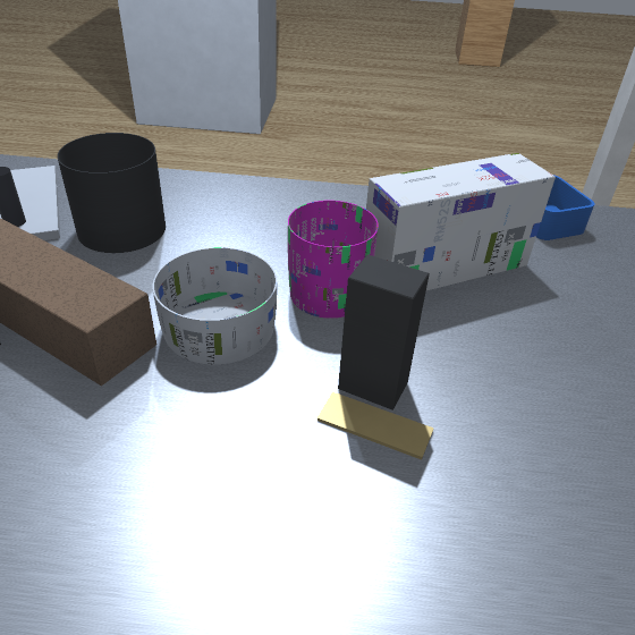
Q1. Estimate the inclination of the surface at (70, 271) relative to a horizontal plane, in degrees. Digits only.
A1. 0

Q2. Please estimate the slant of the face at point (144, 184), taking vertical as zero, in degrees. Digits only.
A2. 0

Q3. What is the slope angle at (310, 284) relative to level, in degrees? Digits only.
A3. 88

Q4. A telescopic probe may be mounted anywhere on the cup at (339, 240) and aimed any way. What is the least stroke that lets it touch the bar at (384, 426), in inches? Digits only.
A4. 4.1

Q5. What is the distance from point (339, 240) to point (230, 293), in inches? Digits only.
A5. 5.1

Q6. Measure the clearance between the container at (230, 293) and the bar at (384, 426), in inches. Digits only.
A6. 3.3

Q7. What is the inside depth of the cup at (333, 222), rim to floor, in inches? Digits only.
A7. 3.2

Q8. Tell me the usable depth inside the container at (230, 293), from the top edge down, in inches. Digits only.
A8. 2.1

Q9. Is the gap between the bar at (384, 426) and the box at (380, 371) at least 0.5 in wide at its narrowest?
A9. no

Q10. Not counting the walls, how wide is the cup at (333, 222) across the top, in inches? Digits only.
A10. 3.4

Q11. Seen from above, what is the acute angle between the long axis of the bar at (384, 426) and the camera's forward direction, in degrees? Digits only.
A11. 68

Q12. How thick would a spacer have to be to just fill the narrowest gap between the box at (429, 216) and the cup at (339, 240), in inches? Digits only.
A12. 0.3

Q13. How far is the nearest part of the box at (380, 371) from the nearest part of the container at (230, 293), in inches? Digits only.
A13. 3.2

